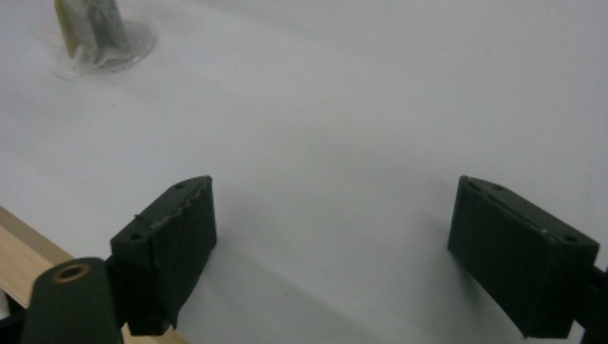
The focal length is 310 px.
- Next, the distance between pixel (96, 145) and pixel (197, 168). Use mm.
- 46 mm
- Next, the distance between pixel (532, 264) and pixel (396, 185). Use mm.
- 60 mm
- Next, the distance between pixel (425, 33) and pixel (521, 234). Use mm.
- 141 mm
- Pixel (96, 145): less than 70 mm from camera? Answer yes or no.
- No
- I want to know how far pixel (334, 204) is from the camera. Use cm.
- 11.7 cm
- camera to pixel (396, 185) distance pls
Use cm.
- 12.1 cm
